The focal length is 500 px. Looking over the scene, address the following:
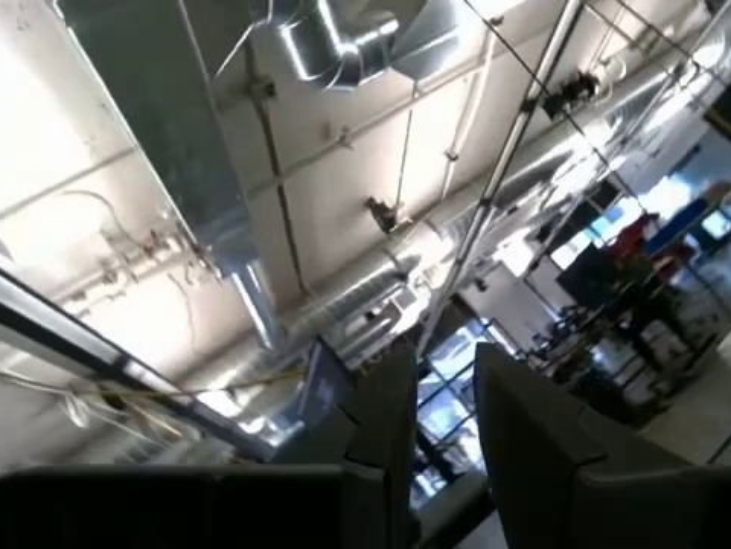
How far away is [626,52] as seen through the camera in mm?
4095

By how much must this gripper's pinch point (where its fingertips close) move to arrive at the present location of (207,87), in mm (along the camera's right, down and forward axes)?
(-627, -744, 1856)

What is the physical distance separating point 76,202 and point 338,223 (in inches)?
79.44

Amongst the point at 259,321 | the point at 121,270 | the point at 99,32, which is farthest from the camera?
the point at 259,321

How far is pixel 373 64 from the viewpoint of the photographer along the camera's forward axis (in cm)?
240.3

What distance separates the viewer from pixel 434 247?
16.218 feet

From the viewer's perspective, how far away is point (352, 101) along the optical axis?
3.065 meters

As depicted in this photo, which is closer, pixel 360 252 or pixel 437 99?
pixel 437 99

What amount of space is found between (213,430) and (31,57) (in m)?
3.094

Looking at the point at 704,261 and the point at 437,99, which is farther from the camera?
the point at 704,261

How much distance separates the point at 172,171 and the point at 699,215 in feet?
14.910

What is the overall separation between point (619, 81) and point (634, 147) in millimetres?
842

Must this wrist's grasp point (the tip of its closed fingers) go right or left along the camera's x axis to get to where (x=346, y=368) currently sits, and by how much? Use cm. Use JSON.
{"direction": "left", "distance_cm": 6.1}

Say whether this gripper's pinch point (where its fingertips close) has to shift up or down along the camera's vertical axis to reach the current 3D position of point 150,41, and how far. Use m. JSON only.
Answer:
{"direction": "up", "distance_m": 0.795}

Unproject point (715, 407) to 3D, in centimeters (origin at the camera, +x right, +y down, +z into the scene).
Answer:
(236.8, 90.4, 314.0)

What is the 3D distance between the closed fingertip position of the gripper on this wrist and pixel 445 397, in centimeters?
512.0

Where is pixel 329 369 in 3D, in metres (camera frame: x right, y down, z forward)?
(-0.086, 0.236, 1.234)

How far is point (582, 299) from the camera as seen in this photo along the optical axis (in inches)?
174.62

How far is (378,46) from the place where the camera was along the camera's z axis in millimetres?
2314

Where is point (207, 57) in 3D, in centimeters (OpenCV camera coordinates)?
(-64.9, -90.1, 209.4)

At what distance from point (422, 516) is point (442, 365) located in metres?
4.025

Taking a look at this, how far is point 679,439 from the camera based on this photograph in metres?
3.132

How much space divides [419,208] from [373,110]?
162.3 cm

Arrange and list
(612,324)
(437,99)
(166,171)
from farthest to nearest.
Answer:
(612,324), (437,99), (166,171)

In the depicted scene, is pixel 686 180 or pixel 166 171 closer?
pixel 166 171

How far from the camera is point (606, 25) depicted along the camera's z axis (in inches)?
144.62

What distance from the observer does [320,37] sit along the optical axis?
2.105 metres
